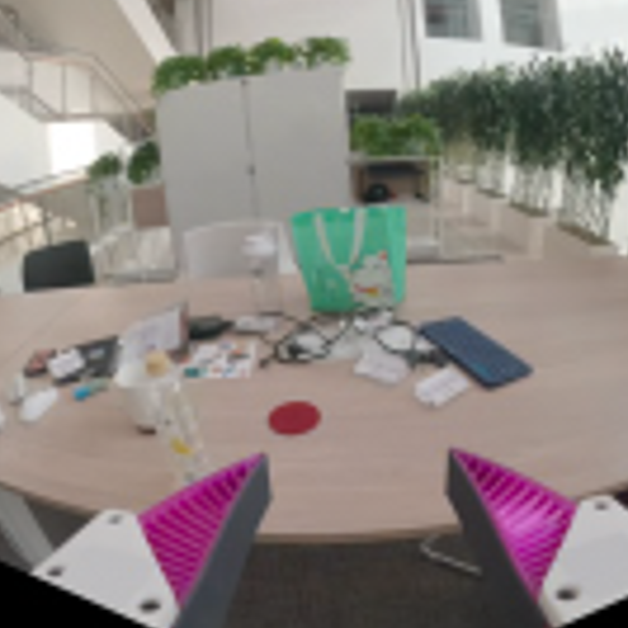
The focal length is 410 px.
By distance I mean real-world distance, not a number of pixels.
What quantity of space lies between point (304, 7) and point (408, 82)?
259.9cm

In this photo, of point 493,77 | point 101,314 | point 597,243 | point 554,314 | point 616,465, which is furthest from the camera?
point 493,77

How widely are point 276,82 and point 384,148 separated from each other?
1.039m

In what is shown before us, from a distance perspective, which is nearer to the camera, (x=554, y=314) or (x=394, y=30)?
(x=554, y=314)

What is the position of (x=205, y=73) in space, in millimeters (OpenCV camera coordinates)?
(-958, -1990, 2952)

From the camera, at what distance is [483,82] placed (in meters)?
3.728

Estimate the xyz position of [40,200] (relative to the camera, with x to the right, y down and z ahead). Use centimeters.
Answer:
(-369.7, -144.3, 443.4)

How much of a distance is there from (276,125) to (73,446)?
2.986 metres

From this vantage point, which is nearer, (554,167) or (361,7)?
(554,167)

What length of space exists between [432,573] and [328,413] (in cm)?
75.4

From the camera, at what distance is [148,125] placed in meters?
6.521

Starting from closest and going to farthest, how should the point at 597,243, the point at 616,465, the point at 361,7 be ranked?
the point at 616,465 → the point at 597,243 → the point at 361,7

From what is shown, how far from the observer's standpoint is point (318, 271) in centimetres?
101.9

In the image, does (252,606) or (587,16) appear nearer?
(252,606)

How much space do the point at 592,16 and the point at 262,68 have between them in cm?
514.5

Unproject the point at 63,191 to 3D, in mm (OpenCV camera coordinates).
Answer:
(-3442, -1604, 4660)

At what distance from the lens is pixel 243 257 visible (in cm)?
147.4

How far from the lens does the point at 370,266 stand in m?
0.983

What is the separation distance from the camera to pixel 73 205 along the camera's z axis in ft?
16.235

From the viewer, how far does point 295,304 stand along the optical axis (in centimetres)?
113.0

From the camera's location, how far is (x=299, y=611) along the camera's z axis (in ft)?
3.127

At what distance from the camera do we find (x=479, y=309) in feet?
3.281

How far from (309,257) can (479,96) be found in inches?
161.14
